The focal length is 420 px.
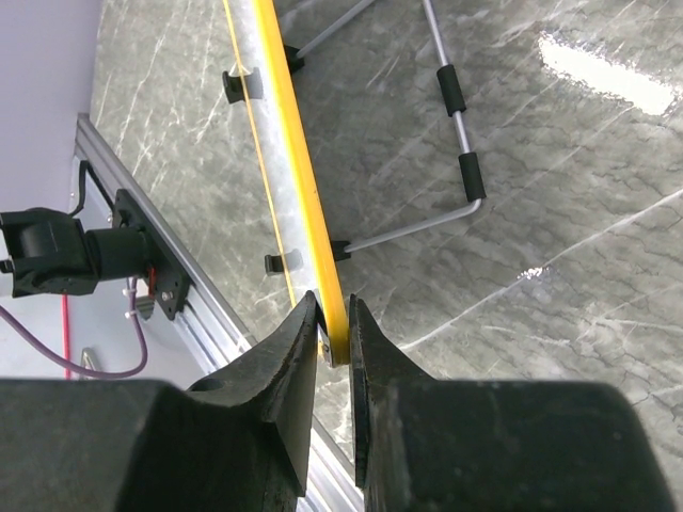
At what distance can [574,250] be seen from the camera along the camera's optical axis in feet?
0.677

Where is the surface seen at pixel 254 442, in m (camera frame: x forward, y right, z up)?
(0.053, -0.012, -0.024)

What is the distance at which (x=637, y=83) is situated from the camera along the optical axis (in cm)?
18.2

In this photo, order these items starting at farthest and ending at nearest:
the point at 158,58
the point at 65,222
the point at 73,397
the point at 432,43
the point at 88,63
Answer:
the point at 88,63 → the point at 158,58 → the point at 65,222 → the point at 432,43 → the point at 73,397

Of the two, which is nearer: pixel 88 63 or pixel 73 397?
pixel 73 397

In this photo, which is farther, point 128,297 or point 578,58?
point 128,297

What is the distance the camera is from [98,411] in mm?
33

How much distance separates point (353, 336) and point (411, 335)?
0.182 m

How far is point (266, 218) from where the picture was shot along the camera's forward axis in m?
0.368

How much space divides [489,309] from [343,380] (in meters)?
0.138

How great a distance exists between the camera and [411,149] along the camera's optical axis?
26.2 cm

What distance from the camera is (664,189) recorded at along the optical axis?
0.180 meters

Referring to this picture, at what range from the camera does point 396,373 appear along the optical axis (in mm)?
81

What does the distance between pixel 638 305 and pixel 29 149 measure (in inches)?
31.24

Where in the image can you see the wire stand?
(473, 177)

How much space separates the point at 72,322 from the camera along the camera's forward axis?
2.695 feet

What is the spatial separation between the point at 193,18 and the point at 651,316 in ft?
1.475

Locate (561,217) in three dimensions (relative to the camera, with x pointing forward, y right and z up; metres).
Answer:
(0.208, 0.106, 0.019)
